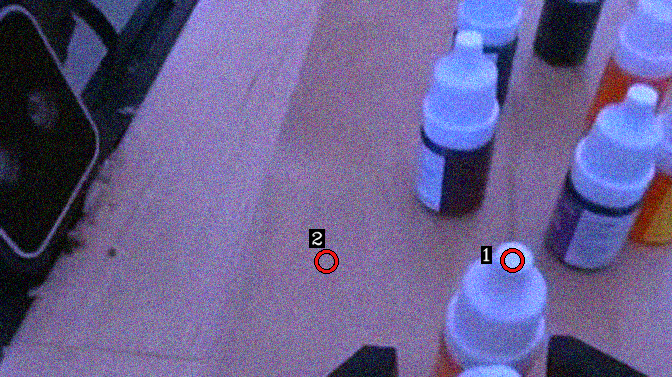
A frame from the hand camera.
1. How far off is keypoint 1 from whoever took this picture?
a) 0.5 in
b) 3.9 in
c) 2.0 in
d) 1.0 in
b)
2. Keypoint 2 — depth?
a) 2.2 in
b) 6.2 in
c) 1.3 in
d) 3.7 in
b)
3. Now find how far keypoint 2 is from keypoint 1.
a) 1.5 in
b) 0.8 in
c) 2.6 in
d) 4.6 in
c)
